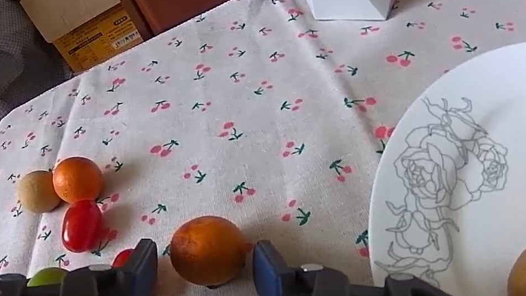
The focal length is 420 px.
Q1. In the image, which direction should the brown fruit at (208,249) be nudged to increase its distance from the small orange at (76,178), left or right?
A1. right

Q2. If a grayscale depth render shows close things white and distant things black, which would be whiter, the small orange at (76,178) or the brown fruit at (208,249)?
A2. the brown fruit

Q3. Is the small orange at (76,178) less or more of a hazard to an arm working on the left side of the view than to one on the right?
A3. more

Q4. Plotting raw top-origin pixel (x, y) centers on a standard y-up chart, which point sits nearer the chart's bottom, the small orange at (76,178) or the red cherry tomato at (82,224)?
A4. the small orange

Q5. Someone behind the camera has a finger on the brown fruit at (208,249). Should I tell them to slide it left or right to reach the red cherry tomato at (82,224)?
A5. left

